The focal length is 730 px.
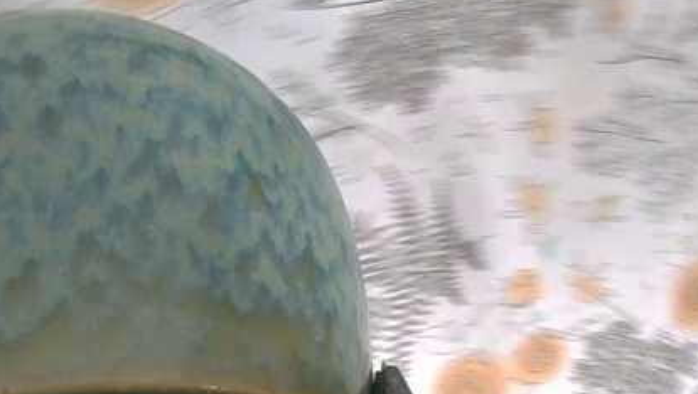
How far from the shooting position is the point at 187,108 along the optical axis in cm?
10.5

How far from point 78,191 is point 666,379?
38.0 cm

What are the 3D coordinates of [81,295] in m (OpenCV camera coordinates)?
(-0.031, 0.012, 0.085)

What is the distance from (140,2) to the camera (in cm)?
27.6

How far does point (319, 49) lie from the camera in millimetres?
301

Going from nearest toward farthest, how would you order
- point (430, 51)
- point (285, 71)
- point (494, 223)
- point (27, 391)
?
1. point (27, 391)
2. point (285, 71)
3. point (430, 51)
4. point (494, 223)

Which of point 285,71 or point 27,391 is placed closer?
point 27,391

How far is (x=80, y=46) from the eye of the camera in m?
0.104

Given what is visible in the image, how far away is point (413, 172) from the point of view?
1.056 ft

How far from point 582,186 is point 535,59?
6.6 centimetres

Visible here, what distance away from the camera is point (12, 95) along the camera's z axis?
0.097 metres

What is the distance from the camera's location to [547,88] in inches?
13.35

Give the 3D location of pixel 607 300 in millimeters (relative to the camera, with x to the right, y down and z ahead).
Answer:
(134, 54, 368)

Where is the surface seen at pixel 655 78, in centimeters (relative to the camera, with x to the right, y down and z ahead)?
(14.9, -5.7, 35.9)

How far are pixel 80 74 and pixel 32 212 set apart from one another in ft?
0.073

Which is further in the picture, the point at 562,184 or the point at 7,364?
the point at 562,184

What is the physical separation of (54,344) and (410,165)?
0.249 meters

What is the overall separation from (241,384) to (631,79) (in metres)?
0.315

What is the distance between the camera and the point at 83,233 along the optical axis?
0.089m

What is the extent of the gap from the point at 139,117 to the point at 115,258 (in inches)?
0.85

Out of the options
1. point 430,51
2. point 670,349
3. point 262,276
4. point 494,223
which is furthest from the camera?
point 670,349

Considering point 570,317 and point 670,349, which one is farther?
point 670,349

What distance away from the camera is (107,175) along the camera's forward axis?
93 millimetres
